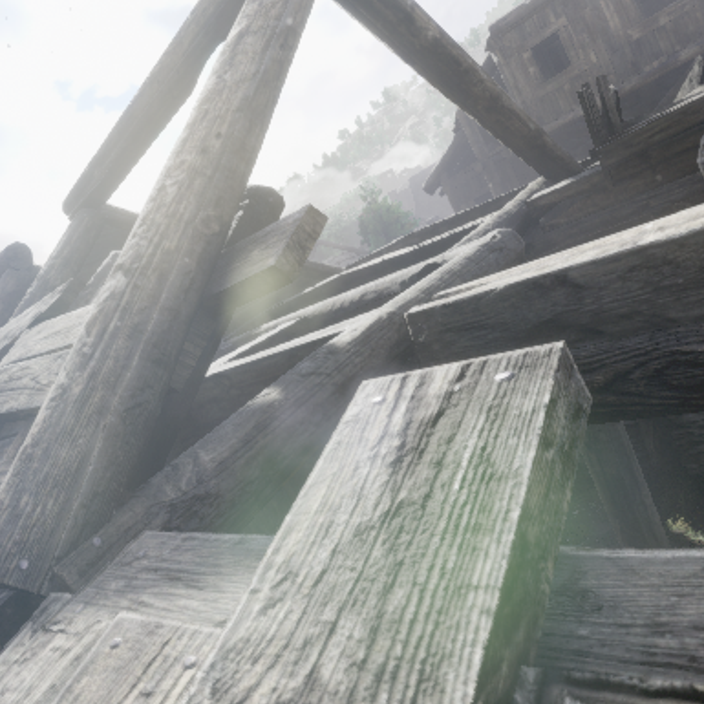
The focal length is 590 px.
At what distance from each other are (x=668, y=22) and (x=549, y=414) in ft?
54.4

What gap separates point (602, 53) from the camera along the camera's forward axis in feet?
48.7

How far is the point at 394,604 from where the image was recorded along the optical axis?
81 centimetres

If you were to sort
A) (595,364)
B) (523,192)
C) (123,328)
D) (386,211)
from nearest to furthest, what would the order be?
(123,328) → (595,364) → (523,192) → (386,211)

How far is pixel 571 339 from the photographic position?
3.03m

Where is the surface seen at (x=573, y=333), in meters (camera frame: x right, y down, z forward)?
(1.09, -0.09, 3.02)

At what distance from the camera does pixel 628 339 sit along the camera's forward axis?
9.49ft

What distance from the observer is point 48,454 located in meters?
1.99

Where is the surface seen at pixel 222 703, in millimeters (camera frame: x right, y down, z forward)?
(-190, 507, 829)

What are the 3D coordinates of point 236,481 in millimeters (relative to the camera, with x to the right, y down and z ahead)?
(-482, 534, 2376)

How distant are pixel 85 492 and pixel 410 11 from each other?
5264 millimetres

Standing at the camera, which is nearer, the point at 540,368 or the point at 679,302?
the point at 540,368

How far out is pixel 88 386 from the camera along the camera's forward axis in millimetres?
2138

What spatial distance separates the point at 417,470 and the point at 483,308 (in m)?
2.31

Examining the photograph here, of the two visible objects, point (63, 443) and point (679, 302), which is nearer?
point (63, 443)

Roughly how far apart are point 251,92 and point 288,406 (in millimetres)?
1807

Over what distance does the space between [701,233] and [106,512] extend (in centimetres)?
264

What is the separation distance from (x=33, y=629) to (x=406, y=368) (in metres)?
2.53

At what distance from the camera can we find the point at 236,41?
3.52m

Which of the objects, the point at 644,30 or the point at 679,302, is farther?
the point at 644,30

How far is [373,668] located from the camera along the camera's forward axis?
749mm

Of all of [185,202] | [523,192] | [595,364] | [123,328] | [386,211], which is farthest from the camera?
[386,211]

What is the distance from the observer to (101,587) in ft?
5.19
